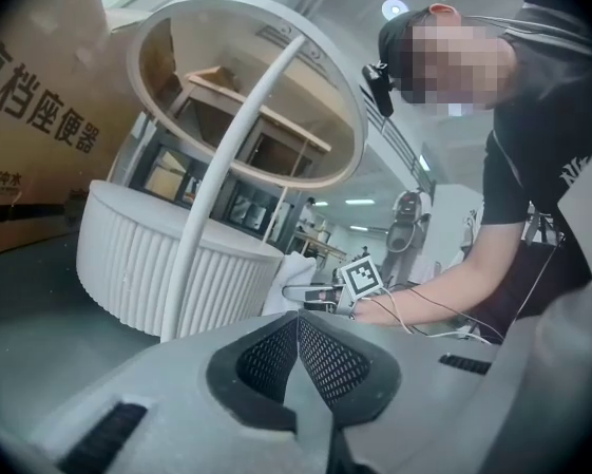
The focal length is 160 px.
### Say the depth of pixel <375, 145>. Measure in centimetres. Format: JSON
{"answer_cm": 257.1}

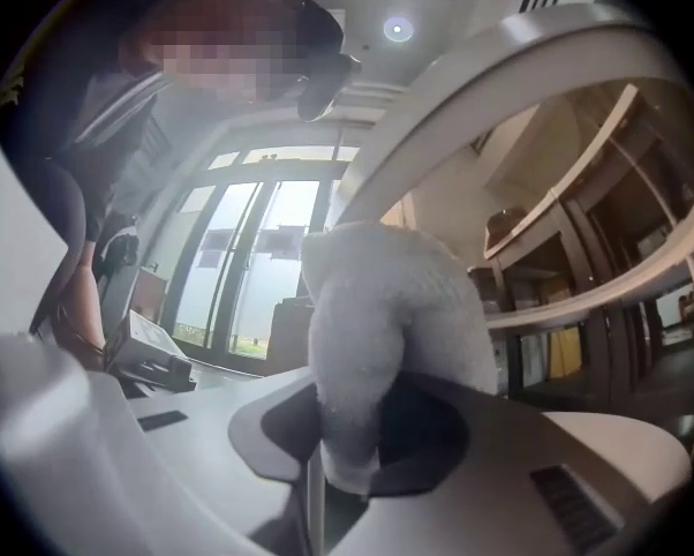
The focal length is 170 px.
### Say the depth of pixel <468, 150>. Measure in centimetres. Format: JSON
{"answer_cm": 219.7}

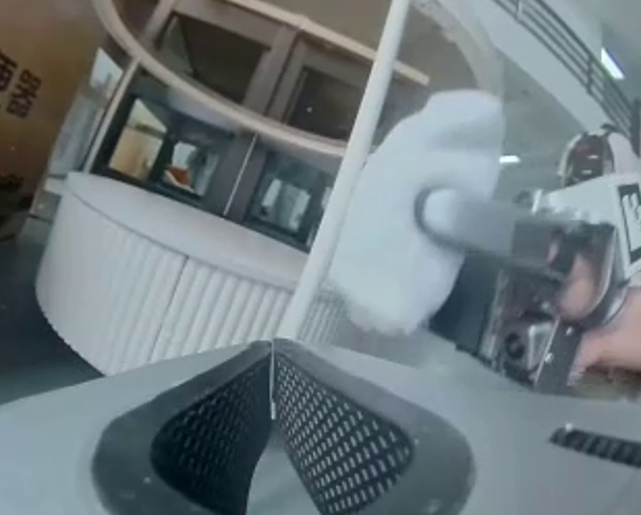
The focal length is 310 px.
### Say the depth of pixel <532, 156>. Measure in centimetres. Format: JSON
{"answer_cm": 418.4}

